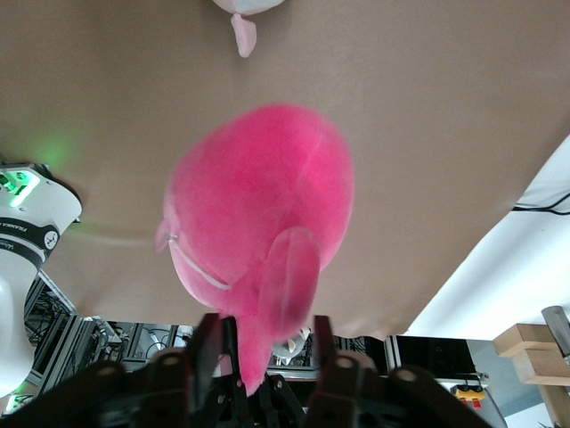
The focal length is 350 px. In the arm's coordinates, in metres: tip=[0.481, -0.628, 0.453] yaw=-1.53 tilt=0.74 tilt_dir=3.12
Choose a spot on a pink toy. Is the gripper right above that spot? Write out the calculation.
Pink toy: pixel (260, 195)
Where the gripper would land: (268, 324)
Offset right in the image: about -0.007 m
Offset up in the image: about 0.030 m
Image right, in the arm's axes = (cos(yaw), sin(yaw)) = (cos(-1.53), sin(-1.53)) = (0.041, -0.999)
Image up, in the arm's axes = (-sin(yaw), cos(yaw)) = (0.999, 0.041)
Move = offset right * image right + offset up * image up = -0.007 * (0.041, -0.999) + 0.030 * (0.999, 0.041) = (0.030, 0.008) m
Target = tip + move = (0.481, -0.628) + (0.030, 0.008) = (0.511, -0.620) m
Distance to move = sqrt(0.030^2 + 0.008^2) = 0.031 m
Lined up (within 0.02 m)? 0.031 >= 0.02, so no
